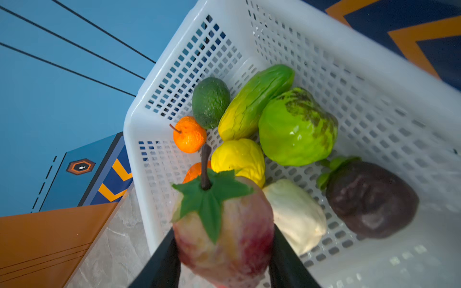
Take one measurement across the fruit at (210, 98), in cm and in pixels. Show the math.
Physical size ≈ 6.9 cm
Edge pixels: (197, 122), (221, 80)
Size in the image = sqrt((221 - 197)^2 + (122 - 80)^2) = 48 px
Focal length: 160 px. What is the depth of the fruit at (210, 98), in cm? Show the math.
Depth = focal length * physical size / size in the image = 160 * 6.9 / 48 = 23.0 cm
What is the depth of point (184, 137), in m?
0.267
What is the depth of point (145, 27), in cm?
25.7
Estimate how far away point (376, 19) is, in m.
0.182
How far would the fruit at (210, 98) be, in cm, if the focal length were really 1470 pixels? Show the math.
Depth = focal length * physical size / size in the image = 1470 * 6.9 / 48 = 211.3 cm
